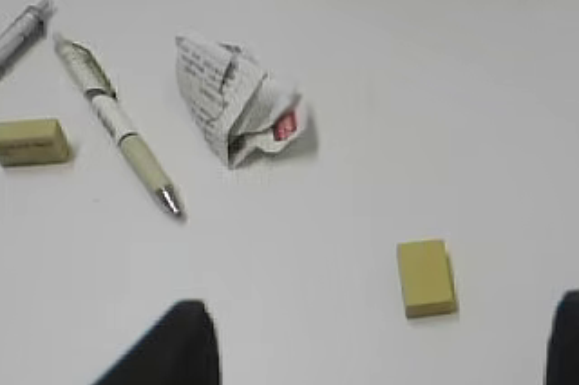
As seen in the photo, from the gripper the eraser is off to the right.
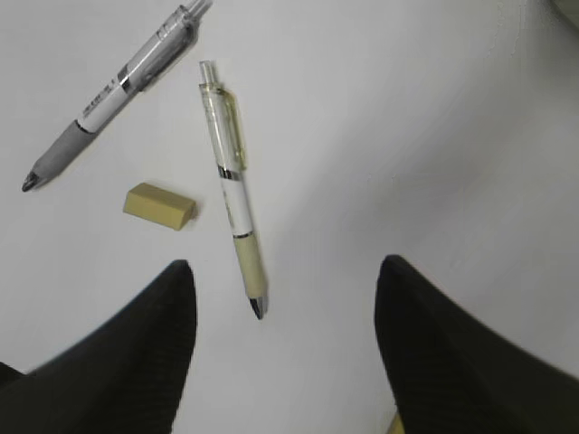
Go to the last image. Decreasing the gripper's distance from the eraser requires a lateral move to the left.
